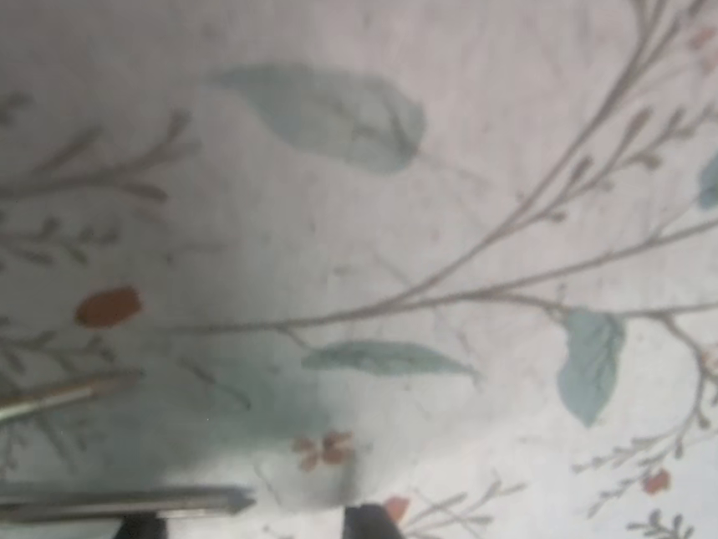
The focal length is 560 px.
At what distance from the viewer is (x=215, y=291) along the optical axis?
6.9cm

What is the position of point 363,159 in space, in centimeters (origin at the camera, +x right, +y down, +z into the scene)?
(0.0, -1.2, 6.6)

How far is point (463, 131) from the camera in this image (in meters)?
0.07

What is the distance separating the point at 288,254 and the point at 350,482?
4.9 centimetres

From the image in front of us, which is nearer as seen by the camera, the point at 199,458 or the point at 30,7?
the point at 30,7

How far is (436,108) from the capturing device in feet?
0.21

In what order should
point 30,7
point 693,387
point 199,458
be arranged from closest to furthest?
point 30,7 < point 199,458 < point 693,387

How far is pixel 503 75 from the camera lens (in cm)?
6.6

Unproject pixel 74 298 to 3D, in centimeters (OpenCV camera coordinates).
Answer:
(-3.4, 0.3, 6.3)

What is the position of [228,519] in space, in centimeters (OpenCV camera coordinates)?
(-2.3, 3.9, 9.7)

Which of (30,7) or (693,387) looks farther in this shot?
(693,387)

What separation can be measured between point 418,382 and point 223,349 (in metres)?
0.03

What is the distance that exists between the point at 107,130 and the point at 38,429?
43 millimetres

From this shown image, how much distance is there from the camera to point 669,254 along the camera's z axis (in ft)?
0.30

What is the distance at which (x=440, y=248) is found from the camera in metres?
0.08

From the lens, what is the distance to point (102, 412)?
0.245ft

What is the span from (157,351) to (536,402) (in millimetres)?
65

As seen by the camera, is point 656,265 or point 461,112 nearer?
point 461,112

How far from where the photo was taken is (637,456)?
0.13 meters

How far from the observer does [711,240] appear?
9.4 centimetres

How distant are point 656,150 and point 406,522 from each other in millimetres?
75

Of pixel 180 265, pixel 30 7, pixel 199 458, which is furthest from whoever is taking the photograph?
pixel 199 458
